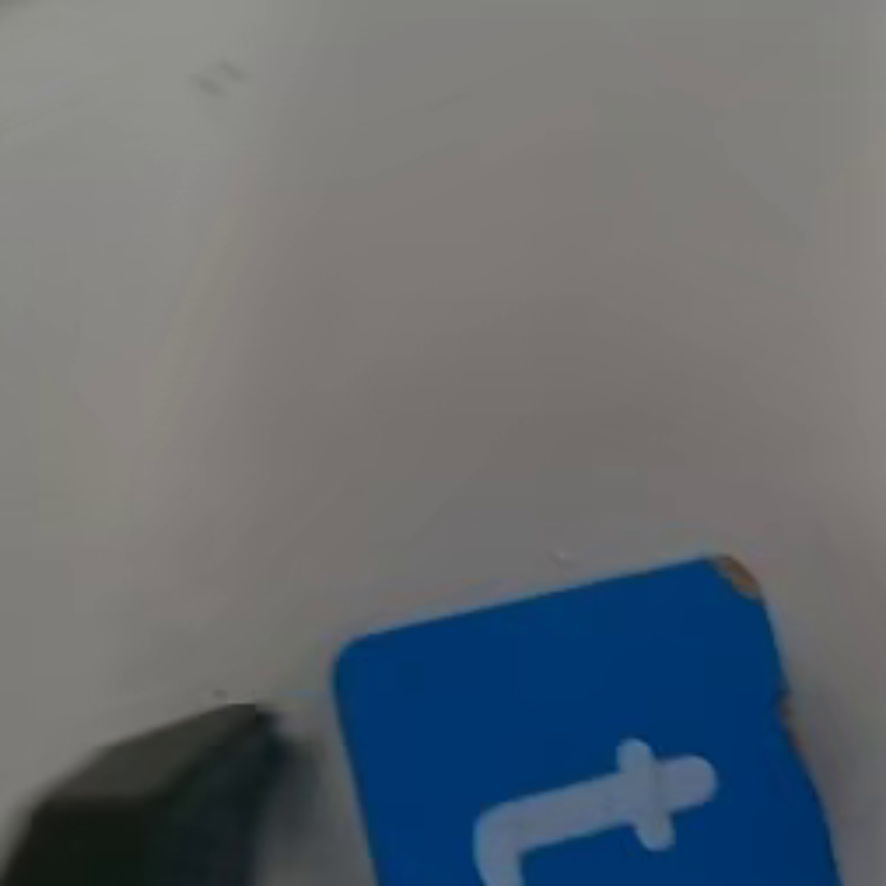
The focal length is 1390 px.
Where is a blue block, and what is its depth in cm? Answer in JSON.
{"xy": [597, 824], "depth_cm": 9.5}
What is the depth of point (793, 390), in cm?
11.6
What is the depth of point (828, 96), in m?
0.122
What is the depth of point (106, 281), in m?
0.111
